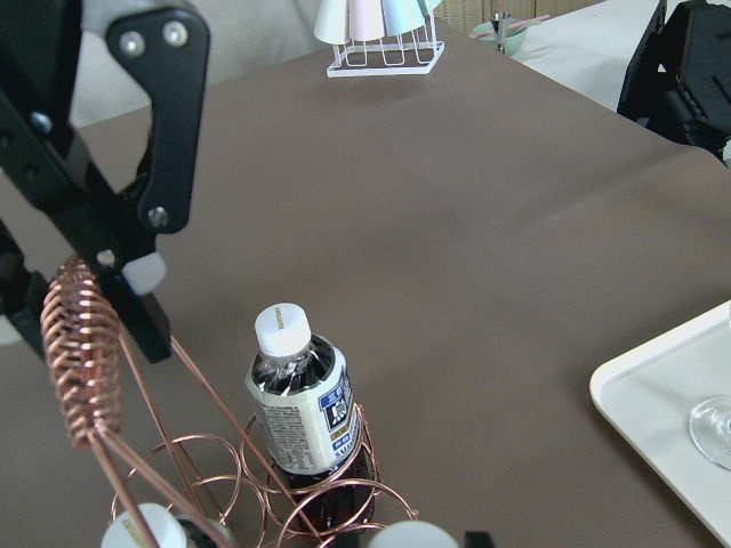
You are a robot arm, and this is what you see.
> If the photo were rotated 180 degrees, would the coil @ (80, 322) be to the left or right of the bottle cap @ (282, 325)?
right
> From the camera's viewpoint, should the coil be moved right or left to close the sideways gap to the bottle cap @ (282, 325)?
right
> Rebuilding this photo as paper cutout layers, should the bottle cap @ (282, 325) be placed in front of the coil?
no
